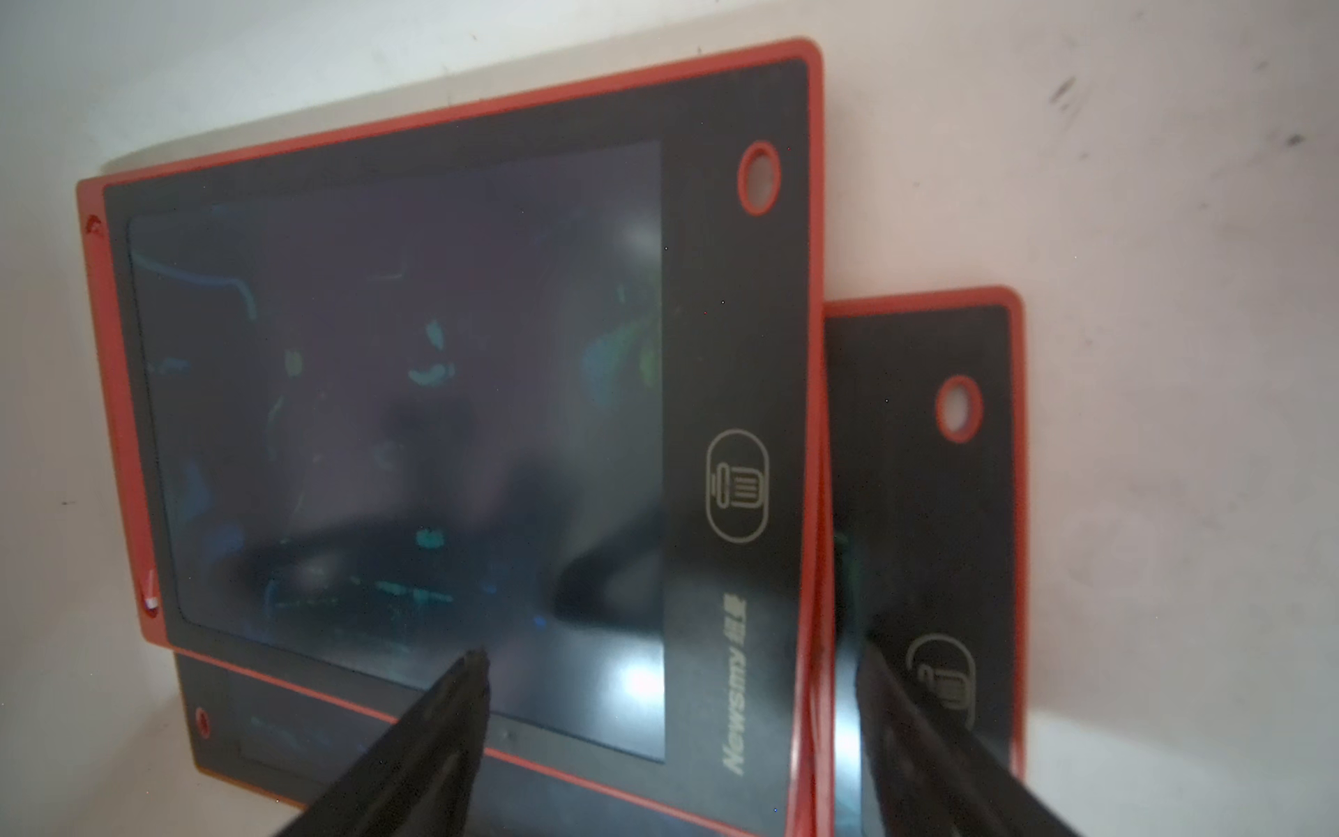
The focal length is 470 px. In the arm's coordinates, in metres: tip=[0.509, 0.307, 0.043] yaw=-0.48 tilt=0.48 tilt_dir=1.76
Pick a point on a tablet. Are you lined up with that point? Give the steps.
Tablet: pixel (927, 402)
Spot straight below the gripper: (677, 670)
Error right in the image ≈ 0.046 m
Error up in the image ≈ 0.053 m
Image right, in the arm's axes = (cos(yaw), sin(yaw)) = (cos(-0.48), sin(-0.48)) = (0.887, -0.462)
Image up, in the arm's axes = (-sin(yaw), cos(yaw)) = (0.462, 0.887)
Move = error right × image right + error up × image up = 0.046 × (0.887, -0.462) + 0.053 × (0.462, 0.887) = (0.065, 0.026) m
Goal = tip + move = (0.509, 0.307) + (0.065, 0.026) = (0.574, 0.333) m
Distance to move = √(0.065² + 0.026²) = 0.070 m
Lined up (within 0.02 m)? 0.070 ≥ 0.02, so no
